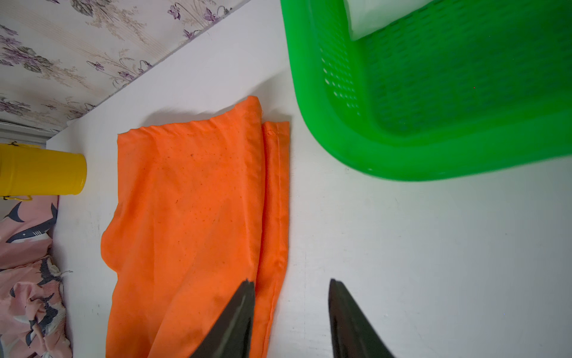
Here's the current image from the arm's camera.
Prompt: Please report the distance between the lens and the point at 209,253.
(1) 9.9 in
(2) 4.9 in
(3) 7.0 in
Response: 1

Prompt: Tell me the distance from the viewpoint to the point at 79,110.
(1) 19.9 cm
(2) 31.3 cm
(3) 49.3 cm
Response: 3

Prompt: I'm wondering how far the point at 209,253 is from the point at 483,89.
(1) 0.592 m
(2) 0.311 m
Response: 2

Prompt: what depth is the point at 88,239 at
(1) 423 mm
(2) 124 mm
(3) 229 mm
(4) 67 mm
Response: 1

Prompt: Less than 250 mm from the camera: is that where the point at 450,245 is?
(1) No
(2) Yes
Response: 2

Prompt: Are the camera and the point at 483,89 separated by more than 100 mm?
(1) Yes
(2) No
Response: 1

